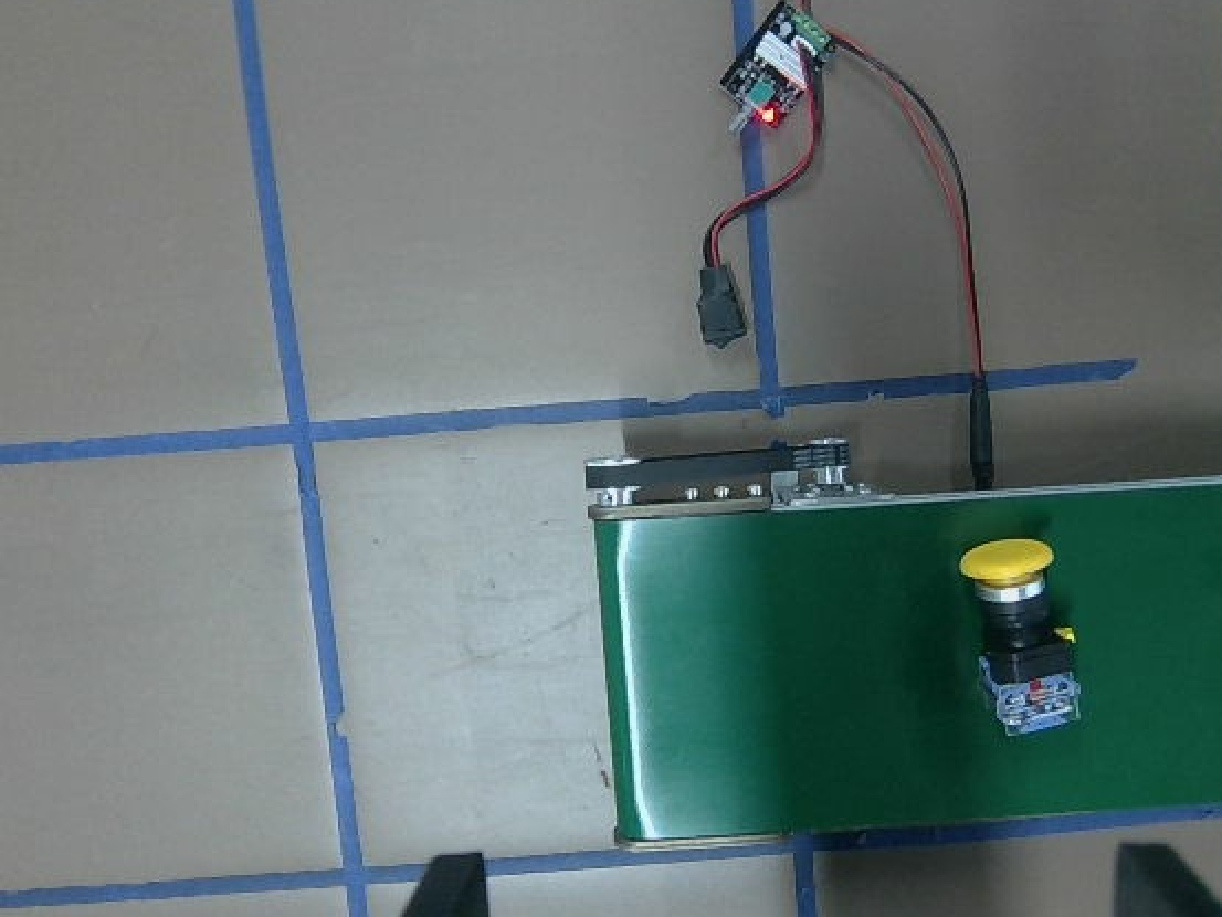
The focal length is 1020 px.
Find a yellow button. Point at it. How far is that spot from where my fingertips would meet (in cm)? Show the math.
Where the fingertips would meet: at (792, 870), depth ≈ 16.0 cm
Yellow button: at (999, 564), depth ≈ 44.5 cm
Forward = object depth - fingertip depth = 44.5 - 16.0 = 28.5 cm
Right of the fingertips ≈ 11.2 cm
Down from the fingertips ≈ -3.1 cm
Distance = sqrt(forward^2 + right^2 + down^2) = sqrt(28.5^2 + 11.2^2 + (-3.1)^2) = 30.8 cm
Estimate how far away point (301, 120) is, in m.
0.50
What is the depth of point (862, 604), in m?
0.46
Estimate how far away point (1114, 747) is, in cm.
46.7
